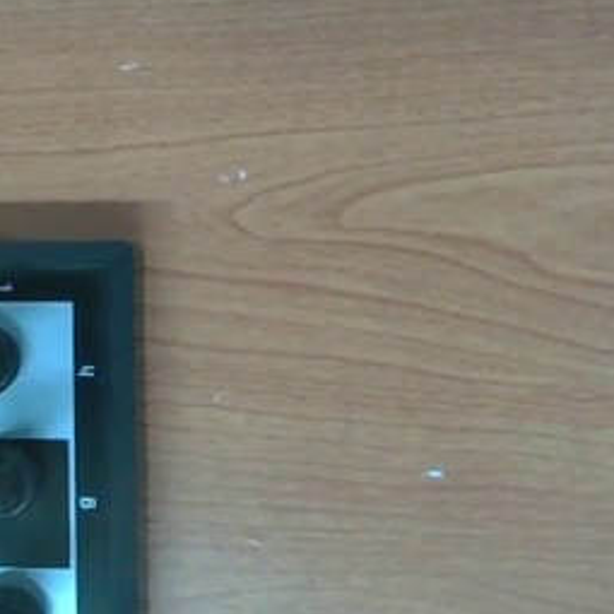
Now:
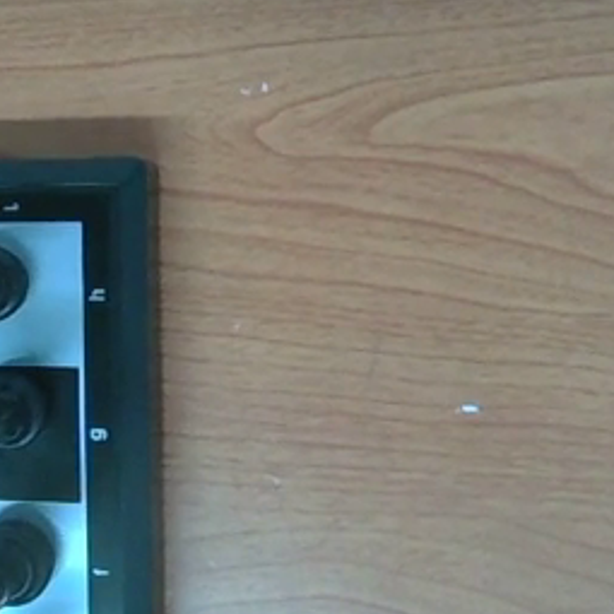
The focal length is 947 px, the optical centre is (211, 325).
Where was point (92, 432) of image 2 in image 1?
[82, 501]
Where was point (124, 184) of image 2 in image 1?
[111, 265]
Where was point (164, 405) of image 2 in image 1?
[148, 473]
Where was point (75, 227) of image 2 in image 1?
[67, 307]
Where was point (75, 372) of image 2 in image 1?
[66, 443]
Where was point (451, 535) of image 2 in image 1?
[419, 593]
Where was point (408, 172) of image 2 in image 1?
[375, 254]
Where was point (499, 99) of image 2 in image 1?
[458, 188]
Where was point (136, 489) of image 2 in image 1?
[123, 555]
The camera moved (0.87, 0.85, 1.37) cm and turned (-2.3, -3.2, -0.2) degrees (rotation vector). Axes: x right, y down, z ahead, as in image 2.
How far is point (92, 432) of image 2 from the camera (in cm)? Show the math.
Same point in image 1: (82, 501)
Lens distortion: small
Corrected for the turn = (82, 501) rotated by (2.3, 3.2, 0.2) degrees = (136, 461)
Disparity in x = 136 - 92 = 44 px
Pixels from centre = 136 - 211 = -75 px
Depth = (focal length × move right - pixels from centre × move ahead) / disparity = (947 × 0.87 - (-75) × 1.37) / 44 = (823.89 - (-102.75)) / 44 = 926.64 / 44 = 21.1 cm
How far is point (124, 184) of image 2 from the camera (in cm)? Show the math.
Same point in image 1: (111, 265)
Lens distortion: small
Corrected for the turn = (111, 265) rotated by (2.3, 3.2, 0.2) degrees = (164, 227)
Disparity in y = 227 - 184 = 43 px
Pixels from centre = 227 - 325 = -98 px
Depth = (focal length × move down - pixels from centre × move ahead) / disparity = (947 × 0.85 - (-98) × 1.37) / 43 = (804.95 - (-134.26)) / 43 = 939.21 / 43 = 21.8 cm
